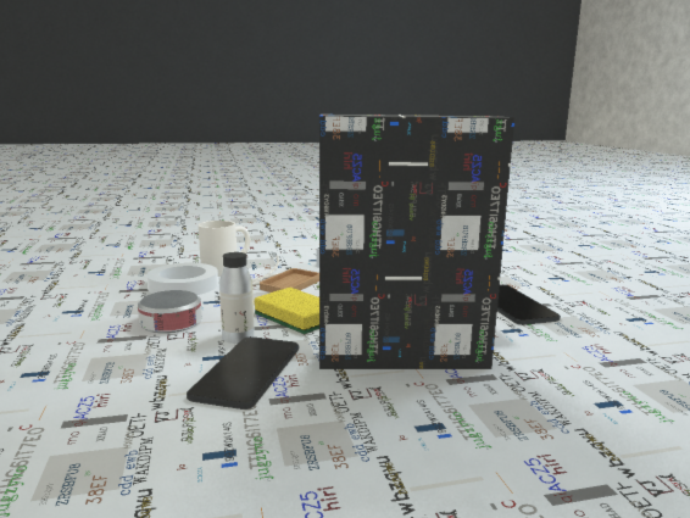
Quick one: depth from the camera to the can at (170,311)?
The can at (170,311) sits 29.7in from the camera.
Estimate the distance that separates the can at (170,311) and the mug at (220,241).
A string stretched from the can at (170,311) to the mug at (220,241) would measure 10.1in.
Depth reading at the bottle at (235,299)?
The bottle at (235,299) is at a depth of 28.3in.
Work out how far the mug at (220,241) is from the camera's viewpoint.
From the viewpoint of this photo, the mug at (220,241) is 39.1in away.
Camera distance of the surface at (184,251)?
Along the camera's viewing axis, the surface at (184,251) is 45.9in out.
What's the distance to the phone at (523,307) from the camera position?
The distance from the camera to the phone at (523,307) is 33.5in.
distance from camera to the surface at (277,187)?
Along the camera's viewing axis, the surface at (277,187) is 79.3in out.
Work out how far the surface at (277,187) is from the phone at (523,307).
The real-world distance between the surface at (277,187) and the phone at (523,307) is approximately 51.7in.
